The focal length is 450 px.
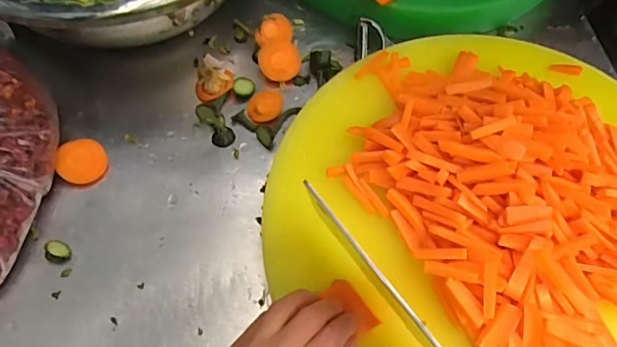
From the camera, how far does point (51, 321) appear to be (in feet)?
1.197

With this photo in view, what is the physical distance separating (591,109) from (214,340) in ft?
1.256

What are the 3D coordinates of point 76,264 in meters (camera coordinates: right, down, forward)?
(-0.197, 0.077, 0.384)

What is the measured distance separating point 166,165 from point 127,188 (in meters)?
0.040

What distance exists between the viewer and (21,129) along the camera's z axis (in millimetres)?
368

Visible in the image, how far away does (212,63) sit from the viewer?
46.2cm

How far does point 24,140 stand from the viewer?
0.368m

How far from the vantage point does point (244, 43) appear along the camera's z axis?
0.484 m

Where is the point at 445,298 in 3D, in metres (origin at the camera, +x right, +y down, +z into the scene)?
(0.105, 0.096, 0.346)

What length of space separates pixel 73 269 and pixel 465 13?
0.456 meters

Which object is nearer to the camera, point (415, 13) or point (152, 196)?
point (152, 196)

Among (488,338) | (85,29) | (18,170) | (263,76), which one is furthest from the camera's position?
(263,76)

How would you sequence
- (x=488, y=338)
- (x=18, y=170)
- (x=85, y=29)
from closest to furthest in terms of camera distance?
(x=488, y=338), (x=18, y=170), (x=85, y=29)

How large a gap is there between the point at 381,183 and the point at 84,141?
0.271 m

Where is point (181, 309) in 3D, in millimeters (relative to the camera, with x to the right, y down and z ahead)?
(-106, 113, 376)

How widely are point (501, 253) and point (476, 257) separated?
21 millimetres

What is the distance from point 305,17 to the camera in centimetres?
49.4

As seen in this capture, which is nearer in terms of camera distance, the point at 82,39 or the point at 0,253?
the point at 0,253

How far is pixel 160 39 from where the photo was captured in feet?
1.500

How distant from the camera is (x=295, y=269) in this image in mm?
359

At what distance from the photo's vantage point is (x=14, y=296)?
37.1cm

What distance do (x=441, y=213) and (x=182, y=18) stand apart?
31.3 cm

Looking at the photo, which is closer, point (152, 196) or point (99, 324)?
point (99, 324)
